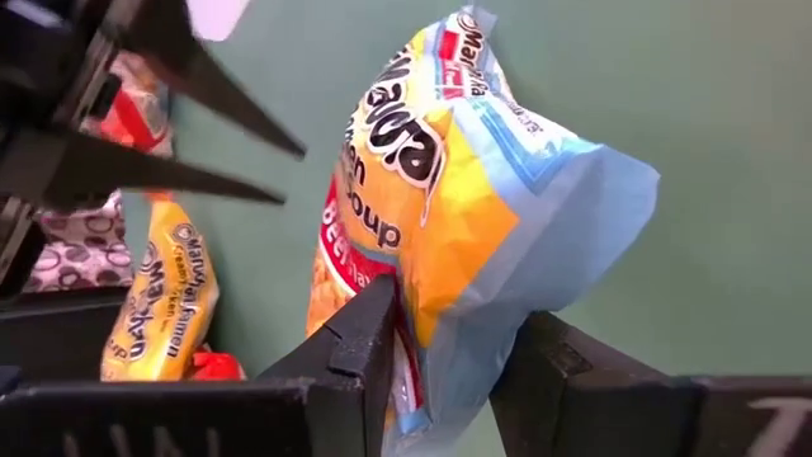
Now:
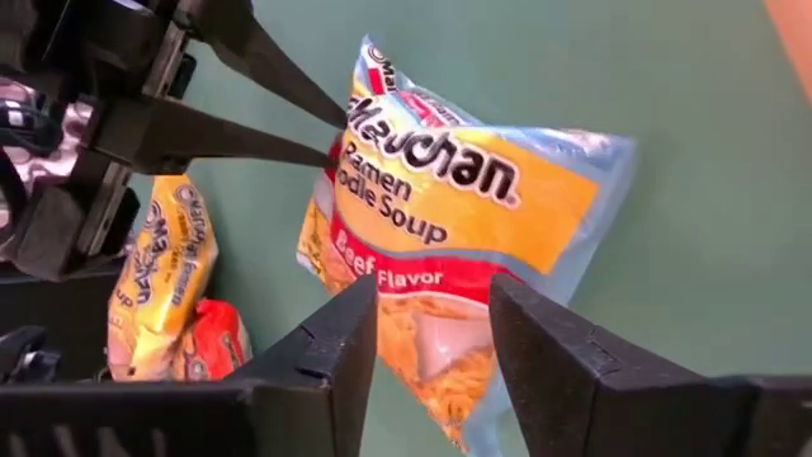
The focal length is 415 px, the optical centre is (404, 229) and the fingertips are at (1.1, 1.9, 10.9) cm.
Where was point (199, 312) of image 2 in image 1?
[197, 365]
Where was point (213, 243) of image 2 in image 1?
[214, 285]
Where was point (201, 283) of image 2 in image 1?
[200, 330]
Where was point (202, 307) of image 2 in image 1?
[200, 360]
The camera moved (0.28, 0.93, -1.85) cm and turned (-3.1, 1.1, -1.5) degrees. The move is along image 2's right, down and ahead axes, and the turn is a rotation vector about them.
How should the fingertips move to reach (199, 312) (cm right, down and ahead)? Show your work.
In image 1: (197, 365)
Lens distortion: small
With the camera's turn undone = (197, 365) rotated by (3.1, -1.1, 1.5) degrees = (187, 336)
Shift in y = 336 - 312 = 24 px
Pixels from centre = 336 - 229 = 107 px
Depth = (focal length * move down - pixels from centre * move ahead) / shift = (415 * 0.93 - 107 * (-1.85)) / 24 = (385.95 - (-197.95)) / 24 = 583.9 / 24 = 24.3 cm
Right of the camera = (x - centre x) * depth / focal length = (199 - 404) * 24.3 / 415 = -12.0 cm
Down from the camera = (y - centre y) * depth / focal length = (312 - 229) * 24.3 / 415 = 4.9 cm
Offset = (right, down, depth) - fingertips = (-12.0, 4.9, 24.3) - (1.1, 1.9, 10.9) = (-13.1, 3.0, 13.4) cm
Between the fingers? no
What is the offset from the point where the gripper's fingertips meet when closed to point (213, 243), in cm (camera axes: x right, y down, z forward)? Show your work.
In image 1: (214, 285)
Lens distortion: small
With the camera's turn undone = (214, 285) rotated by (3.1, -1.1, 1.5) degrees = (204, 258)
Shift in y = 258 - 243 = 15 px
Pixels from centre = 258 - 229 = 29 px
Depth = (focal length * move down - pixels from centre * move ahead) / shift = (415 * 0.93 - 29 * (-1.85)) / 15 = (385.95 - (-53.65)) / 15 = 439.6 / 15 = 29.3 cm
Right of the camera = (x - centre x) * depth / focal length = (213 - 404) * 29.3 / 415 = -13.5 cm
Down from the camera = (y - centre y) * depth / focal length = (243 - 229) * 29.3 / 415 = 1.0 cm
Offset = (right, down, depth) - fingertips = (-13.5, 1.0, 29.3) - (1.1, 1.9, 10.9) = (-14.6, -0.9, 18.4) cm
Between the fingers? no
